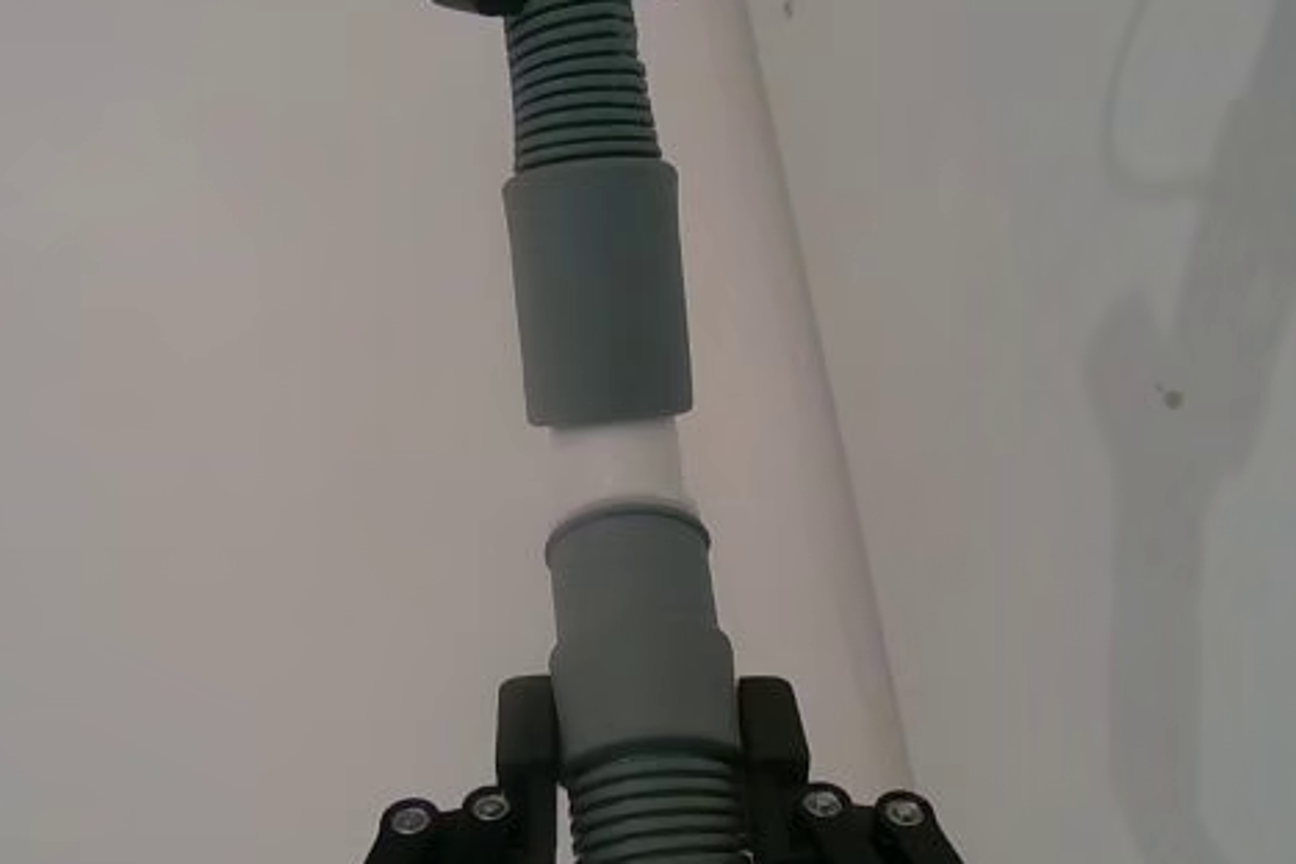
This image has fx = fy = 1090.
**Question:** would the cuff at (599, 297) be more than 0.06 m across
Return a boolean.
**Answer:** false

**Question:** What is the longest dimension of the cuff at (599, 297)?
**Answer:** It's about 4.0 cm long.

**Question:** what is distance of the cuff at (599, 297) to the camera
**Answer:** That's 16.6 cm.

